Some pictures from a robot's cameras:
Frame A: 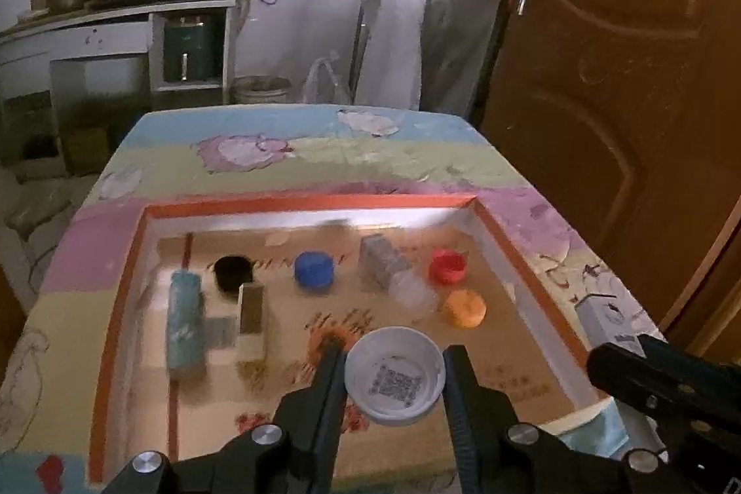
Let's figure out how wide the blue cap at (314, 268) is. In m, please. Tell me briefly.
Maybe 0.030 m.
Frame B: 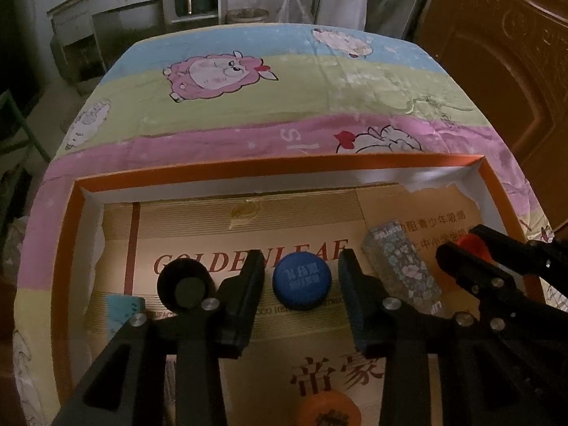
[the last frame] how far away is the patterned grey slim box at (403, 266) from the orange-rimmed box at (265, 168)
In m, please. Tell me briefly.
0.091 m or so.
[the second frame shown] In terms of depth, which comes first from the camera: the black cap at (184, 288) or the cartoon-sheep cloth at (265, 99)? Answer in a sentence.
The black cap is closer to the camera.
